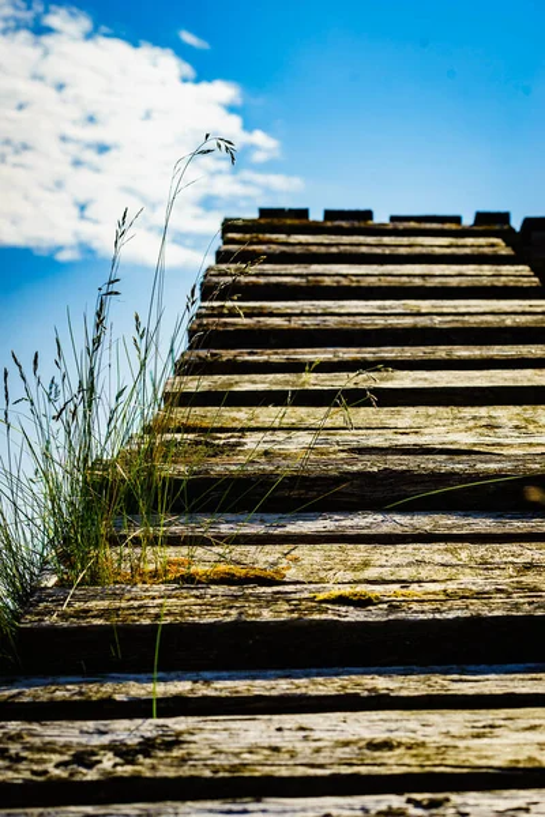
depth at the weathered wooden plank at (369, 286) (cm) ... 282
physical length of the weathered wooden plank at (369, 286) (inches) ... 46
